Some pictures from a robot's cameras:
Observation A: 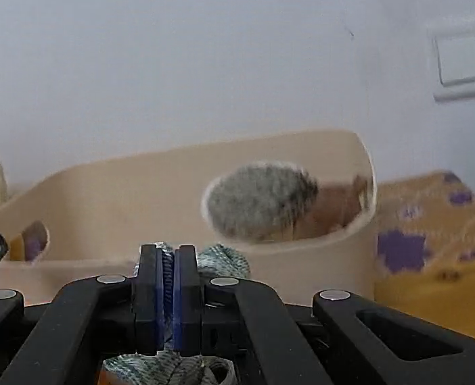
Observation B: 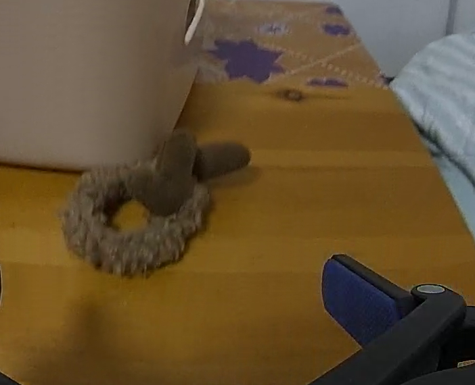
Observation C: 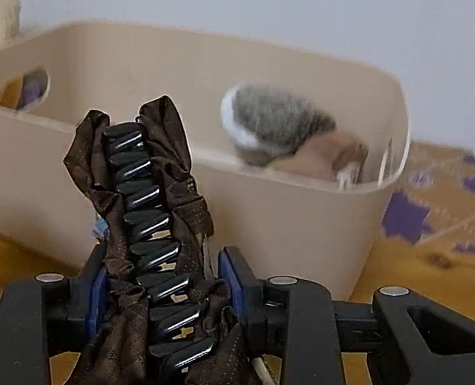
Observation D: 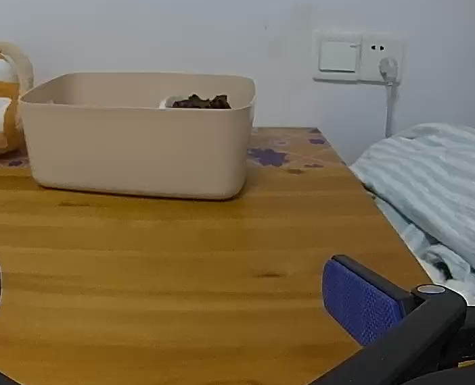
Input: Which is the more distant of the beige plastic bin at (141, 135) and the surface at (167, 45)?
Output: the surface at (167, 45)
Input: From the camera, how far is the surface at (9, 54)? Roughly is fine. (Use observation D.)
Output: 715 millimeters
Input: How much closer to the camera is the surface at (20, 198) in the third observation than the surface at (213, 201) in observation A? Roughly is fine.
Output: 83 millimeters
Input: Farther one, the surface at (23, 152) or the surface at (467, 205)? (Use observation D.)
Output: the surface at (23, 152)
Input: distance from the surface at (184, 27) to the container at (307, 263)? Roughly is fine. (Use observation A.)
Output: 362 millimeters
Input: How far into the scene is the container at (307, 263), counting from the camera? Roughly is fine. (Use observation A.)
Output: 264 millimeters
